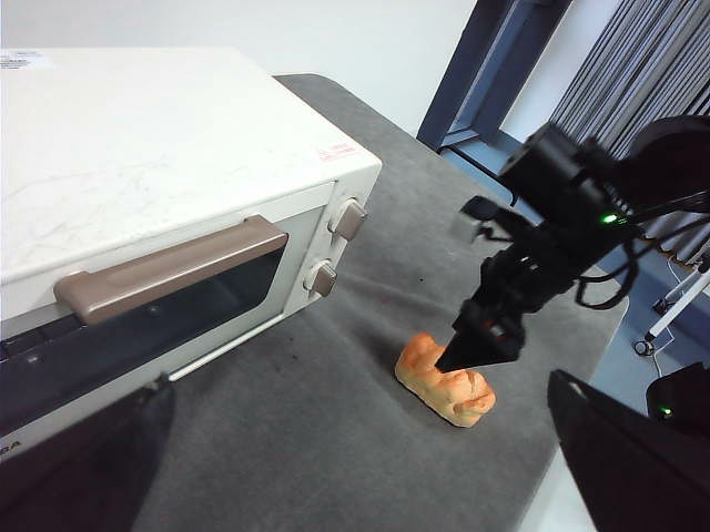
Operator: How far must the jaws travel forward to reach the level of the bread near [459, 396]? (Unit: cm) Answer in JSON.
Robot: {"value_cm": 31.6}
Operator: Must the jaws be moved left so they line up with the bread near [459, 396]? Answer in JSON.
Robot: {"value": false}
